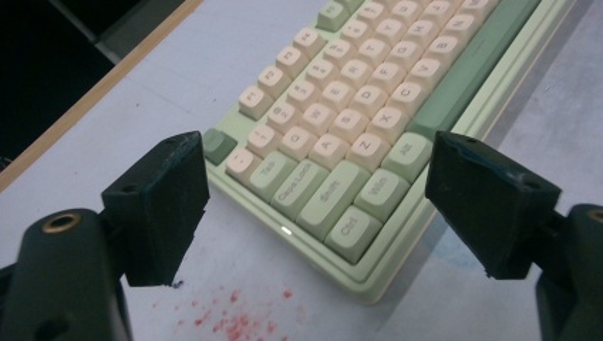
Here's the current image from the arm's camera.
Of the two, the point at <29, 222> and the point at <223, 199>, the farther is the point at <29, 222>.
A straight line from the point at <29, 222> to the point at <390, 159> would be 12.8 inches long.
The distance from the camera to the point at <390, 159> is 5.8 inches.
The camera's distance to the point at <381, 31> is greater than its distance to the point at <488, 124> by 1.3 inches.
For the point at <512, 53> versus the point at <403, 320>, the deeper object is the point at <512, 53>.
